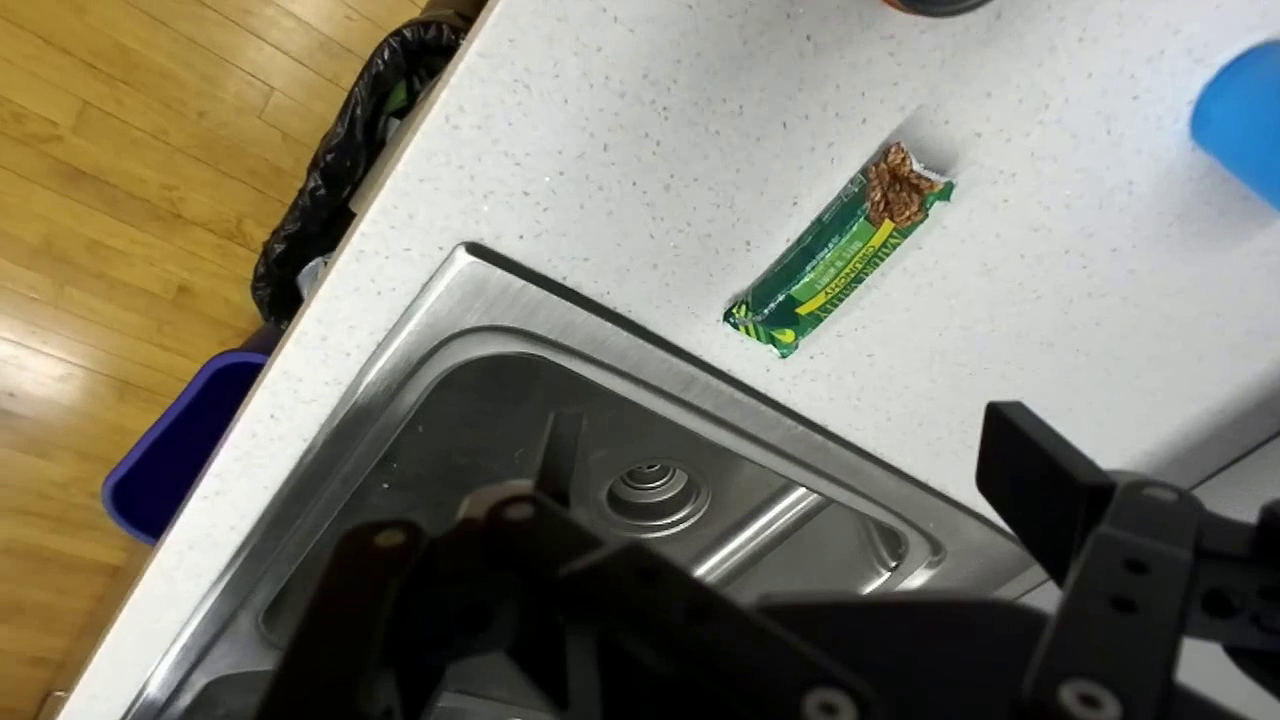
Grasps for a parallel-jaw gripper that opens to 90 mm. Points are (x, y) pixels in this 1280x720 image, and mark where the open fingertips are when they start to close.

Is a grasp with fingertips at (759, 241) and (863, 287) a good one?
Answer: Yes

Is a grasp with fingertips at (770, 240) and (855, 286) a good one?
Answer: Yes

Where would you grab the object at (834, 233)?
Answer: [[760, 234], [898, 259]]

